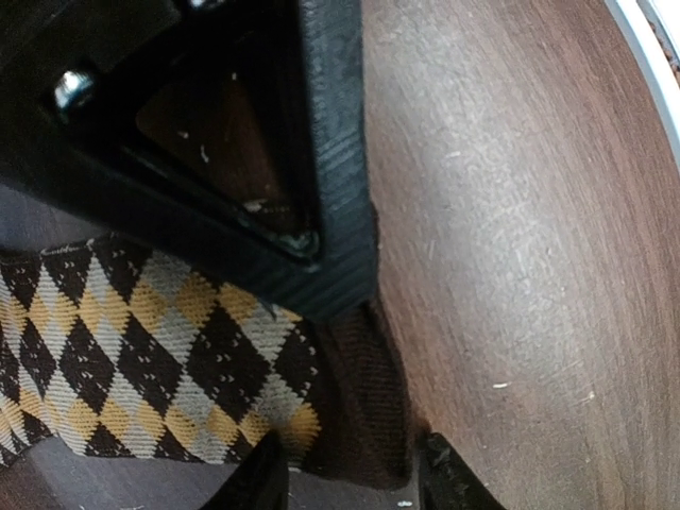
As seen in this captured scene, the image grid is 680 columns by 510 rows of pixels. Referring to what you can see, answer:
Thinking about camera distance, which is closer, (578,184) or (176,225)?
(176,225)

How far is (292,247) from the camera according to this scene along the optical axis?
66mm

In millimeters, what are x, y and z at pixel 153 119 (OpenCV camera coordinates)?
(-58, -44, 90)

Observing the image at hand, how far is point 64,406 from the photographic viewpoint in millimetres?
99

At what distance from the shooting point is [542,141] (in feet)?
0.270

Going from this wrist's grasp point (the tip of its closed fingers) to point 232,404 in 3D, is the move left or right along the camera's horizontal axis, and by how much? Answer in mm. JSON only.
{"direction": "left", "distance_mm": 35}

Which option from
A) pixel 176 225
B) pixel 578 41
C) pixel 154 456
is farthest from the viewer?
pixel 154 456

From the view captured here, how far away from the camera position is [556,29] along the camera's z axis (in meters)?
0.077

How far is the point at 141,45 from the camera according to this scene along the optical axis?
0.106ft

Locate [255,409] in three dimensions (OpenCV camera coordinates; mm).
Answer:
(-27, 41, 94)

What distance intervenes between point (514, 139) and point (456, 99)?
0.019m

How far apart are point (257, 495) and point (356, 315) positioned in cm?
4.7

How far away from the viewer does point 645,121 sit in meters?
0.078

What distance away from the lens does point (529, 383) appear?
0.299 feet

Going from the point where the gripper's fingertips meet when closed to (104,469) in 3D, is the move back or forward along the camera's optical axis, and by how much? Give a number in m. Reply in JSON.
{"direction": "forward", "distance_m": 0.017}

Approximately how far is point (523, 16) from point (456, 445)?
5.06 inches

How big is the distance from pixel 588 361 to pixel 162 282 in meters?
0.127

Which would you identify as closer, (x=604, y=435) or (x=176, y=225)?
(x=176, y=225)

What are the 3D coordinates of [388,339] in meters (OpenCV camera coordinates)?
(0.010, 0.018, 0.089)

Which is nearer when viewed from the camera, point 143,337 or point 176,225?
point 176,225

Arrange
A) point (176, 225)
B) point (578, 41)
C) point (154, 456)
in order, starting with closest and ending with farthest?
point (176, 225) → point (578, 41) → point (154, 456)

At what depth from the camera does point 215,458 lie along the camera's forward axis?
0.100 m

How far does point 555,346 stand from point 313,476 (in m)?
0.084

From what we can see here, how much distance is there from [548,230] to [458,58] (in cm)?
5.2

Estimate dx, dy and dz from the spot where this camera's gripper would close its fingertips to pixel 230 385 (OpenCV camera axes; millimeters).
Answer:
(-35, -19, 1)

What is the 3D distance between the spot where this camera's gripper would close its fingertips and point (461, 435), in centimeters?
3.2

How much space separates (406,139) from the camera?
0.281 ft
